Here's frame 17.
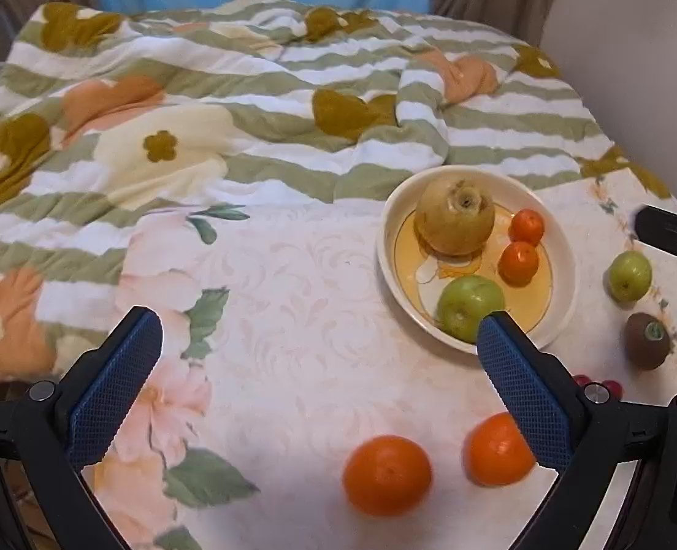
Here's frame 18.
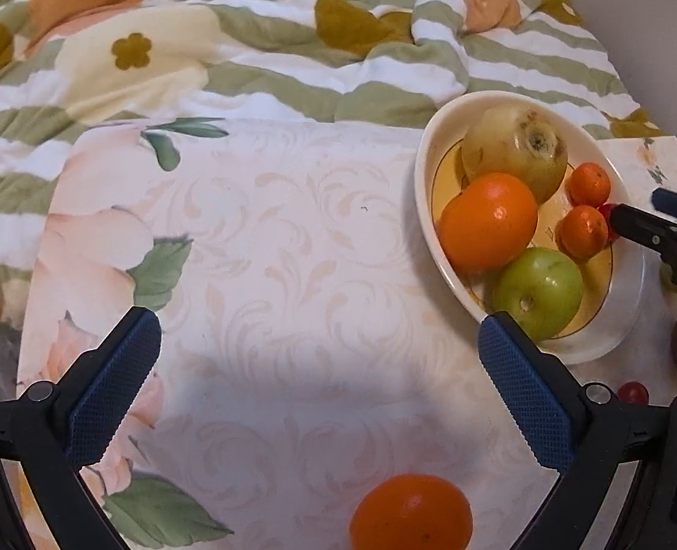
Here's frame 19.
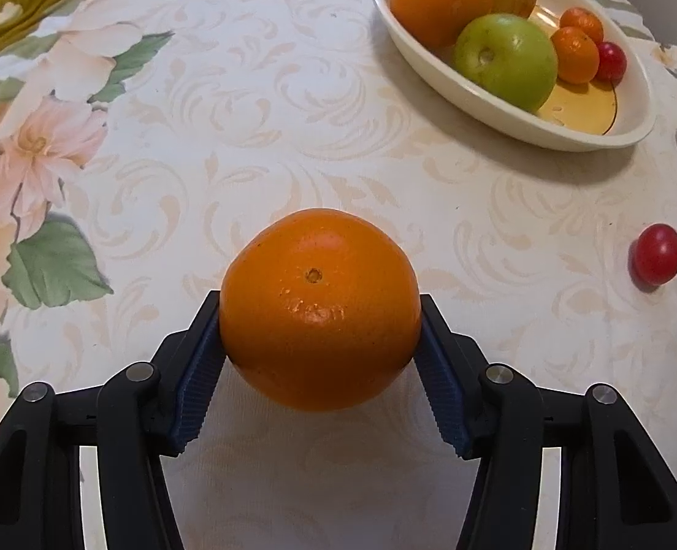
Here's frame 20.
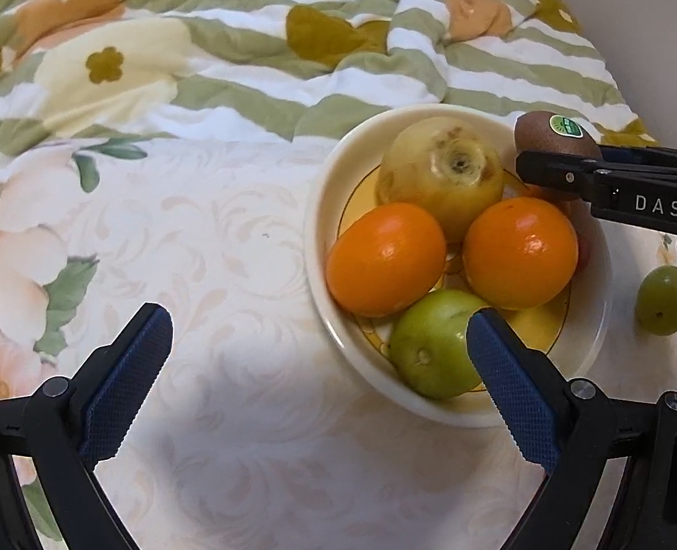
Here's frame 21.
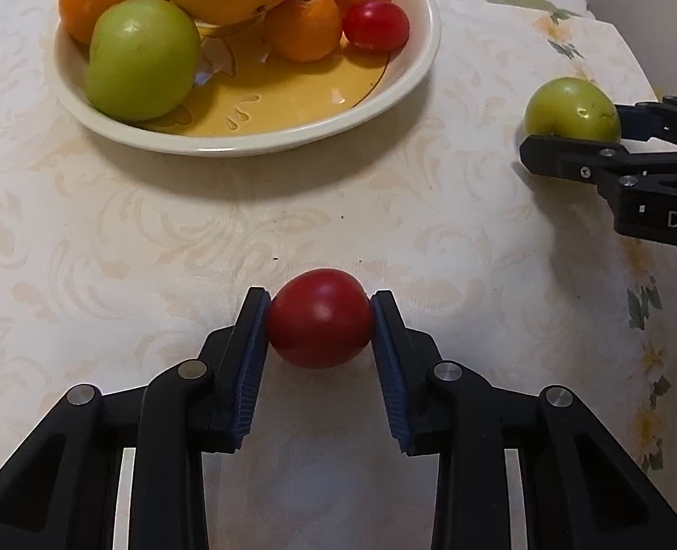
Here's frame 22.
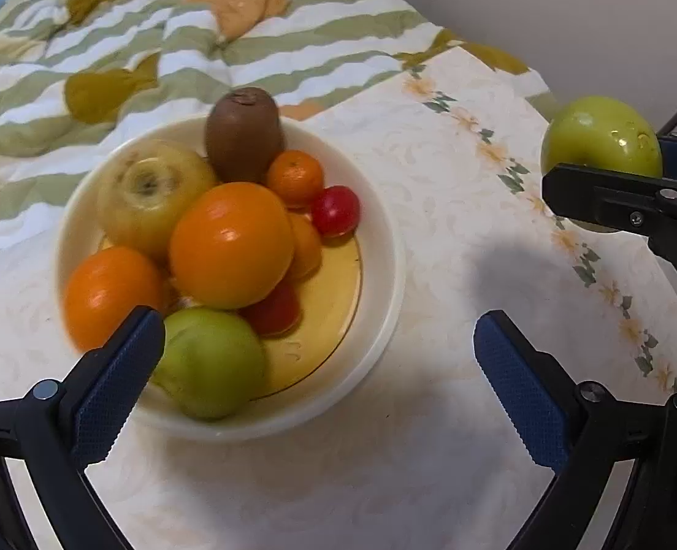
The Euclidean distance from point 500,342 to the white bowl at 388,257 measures 112 mm.
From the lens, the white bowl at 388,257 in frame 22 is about 209 mm away.
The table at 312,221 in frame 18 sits 224 mm from the camera.
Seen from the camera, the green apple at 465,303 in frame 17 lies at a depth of 271 mm.
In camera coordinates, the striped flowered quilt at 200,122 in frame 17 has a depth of 628 mm.
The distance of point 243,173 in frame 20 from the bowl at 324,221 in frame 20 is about 74 mm.
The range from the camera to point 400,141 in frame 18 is 261 mm.
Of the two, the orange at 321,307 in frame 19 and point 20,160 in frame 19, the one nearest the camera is the orange at 321,307 in frame 19.
